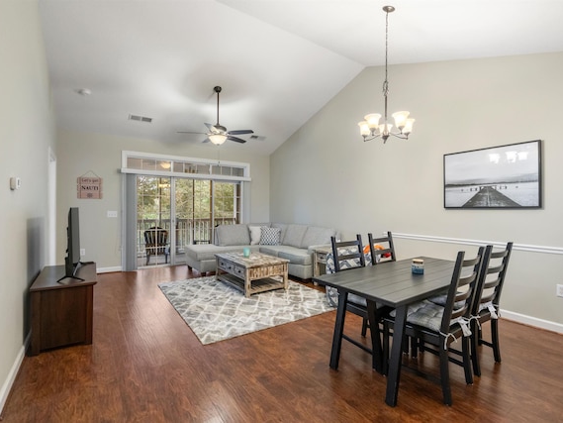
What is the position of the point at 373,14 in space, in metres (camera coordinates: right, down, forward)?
(0.97, -2.07, 3.04)

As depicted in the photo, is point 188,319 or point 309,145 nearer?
point 188,319

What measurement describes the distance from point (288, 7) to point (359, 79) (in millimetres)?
2182

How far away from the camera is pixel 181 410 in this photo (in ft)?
6.27

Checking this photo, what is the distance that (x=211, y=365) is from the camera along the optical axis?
2.46 meters

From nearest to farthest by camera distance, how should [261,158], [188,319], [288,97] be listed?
1. [188,319]
2. [288,97]
3. [261,158]

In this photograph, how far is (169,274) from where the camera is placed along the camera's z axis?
18.5ft

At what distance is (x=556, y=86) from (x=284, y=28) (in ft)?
10.3

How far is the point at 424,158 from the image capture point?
4.08m

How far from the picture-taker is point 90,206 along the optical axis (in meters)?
5.66

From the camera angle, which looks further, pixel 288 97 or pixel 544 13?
pixel 288 97

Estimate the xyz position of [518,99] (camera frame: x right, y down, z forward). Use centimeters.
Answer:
(266, -125, 318)

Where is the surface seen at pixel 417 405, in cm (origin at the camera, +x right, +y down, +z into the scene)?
(91, 130, 193)

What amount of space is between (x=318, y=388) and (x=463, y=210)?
2.91 metres

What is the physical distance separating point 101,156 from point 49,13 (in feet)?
9.35

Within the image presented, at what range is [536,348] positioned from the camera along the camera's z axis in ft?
8.68

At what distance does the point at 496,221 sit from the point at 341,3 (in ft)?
9.80

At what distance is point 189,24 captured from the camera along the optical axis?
3.57m

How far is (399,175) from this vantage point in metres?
4.43

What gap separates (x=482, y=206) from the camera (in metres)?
3.49

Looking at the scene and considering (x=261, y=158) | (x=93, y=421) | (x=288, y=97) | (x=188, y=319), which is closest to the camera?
(x=93, y=421)

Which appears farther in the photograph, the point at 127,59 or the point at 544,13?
the point at 127,59

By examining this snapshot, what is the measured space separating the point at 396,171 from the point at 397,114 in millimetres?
1763
